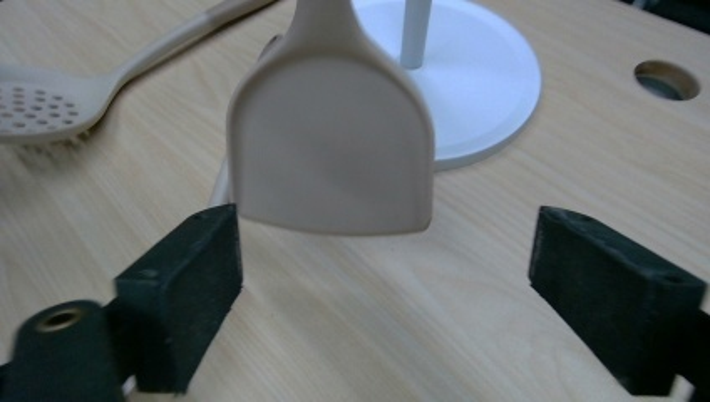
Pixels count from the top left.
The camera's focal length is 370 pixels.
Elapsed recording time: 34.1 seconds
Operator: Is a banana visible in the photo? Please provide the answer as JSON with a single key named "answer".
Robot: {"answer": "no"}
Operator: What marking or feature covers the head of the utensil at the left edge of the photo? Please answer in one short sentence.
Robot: The head of the utensil is covered with many small round holes.
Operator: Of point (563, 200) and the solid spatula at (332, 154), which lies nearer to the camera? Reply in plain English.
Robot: Of point (563, 200) and the solid spatula at (332, 154), nearest the camera position is the solid spatula at (332, 154).
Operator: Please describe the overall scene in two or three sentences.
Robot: A beige spatula with a broad, flat head hangs in the foreground between two dark gripper fingers, above a light wood-grain table. A perforated beige utensil lies at the left, and a white round base with an upright pole stands behind the spatula. A round hole is visible in the tabletop at the upper right.
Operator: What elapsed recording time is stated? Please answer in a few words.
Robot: 34.1 seconds
